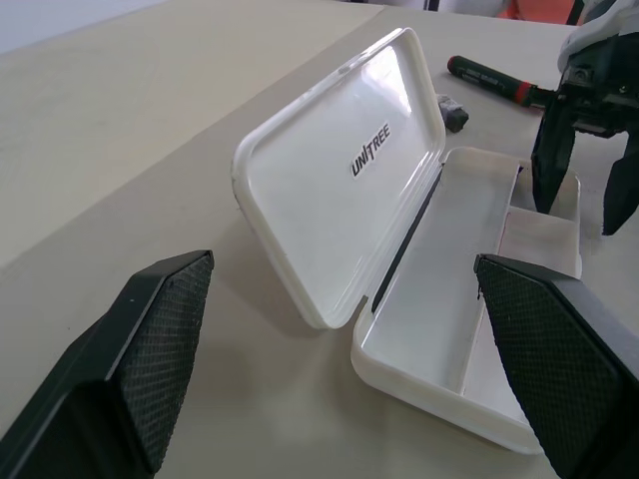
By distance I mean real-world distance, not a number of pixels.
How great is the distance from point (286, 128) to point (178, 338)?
0.317 ft

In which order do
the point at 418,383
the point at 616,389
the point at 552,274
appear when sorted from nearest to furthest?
1. the point at 616,389
2. the point at 552,274
3. the point at 418,383

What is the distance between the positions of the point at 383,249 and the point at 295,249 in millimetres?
66

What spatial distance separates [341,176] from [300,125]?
0.032 meters

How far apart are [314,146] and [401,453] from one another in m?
0.123

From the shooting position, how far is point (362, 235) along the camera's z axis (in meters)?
0.188

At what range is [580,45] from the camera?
22.5cm

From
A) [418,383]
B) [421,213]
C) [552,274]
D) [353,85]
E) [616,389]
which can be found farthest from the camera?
[421,213]

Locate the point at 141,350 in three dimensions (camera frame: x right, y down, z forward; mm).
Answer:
(-28, 17, 63)

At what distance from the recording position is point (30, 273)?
21.8cm

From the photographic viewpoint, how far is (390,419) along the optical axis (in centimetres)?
15.2

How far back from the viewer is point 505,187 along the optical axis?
264 mm

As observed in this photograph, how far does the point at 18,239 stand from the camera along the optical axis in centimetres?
24.2

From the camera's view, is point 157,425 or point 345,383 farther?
point 345,383

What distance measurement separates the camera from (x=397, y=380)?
0.148m

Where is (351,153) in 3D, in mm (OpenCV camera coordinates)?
(16, -42, 184)

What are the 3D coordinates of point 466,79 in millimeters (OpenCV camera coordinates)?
(157, -173, 413)

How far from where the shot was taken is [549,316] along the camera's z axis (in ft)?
0.234

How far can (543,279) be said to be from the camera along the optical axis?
75 mm

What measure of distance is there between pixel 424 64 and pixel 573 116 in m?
0.094

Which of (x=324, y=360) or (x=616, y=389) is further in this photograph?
(x=324, y=360)

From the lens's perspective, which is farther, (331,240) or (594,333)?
(331,240)

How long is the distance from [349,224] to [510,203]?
0.135m
